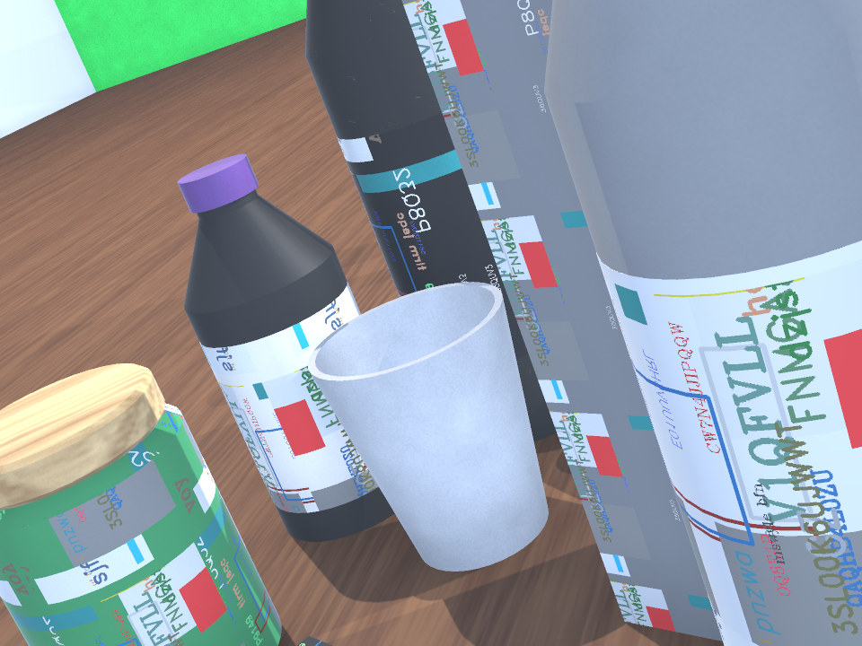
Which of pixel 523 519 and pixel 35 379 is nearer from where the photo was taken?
pixel 523 519

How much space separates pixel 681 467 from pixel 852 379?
46 mm

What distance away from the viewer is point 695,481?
242 mm

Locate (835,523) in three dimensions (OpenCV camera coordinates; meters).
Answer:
(0.078, 0.039, 0.225)

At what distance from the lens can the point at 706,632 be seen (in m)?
0.352

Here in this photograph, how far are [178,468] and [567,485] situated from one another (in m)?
0.160

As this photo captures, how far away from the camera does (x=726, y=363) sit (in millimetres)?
219

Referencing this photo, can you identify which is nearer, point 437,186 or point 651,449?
point 651,449

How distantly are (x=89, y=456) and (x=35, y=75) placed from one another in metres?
3.856

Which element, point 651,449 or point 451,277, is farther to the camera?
point 451,277

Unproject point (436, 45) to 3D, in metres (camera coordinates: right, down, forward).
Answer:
(0.002, -0.073, 0.307)

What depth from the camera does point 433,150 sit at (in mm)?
467

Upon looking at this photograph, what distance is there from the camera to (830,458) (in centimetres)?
21.9

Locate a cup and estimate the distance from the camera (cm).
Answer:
[440, 421], 40.5 cm

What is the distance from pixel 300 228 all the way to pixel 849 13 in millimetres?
313

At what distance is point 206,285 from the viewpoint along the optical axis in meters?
0.466

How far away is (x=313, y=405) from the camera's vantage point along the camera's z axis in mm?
474

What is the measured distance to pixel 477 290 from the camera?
44.6 cm
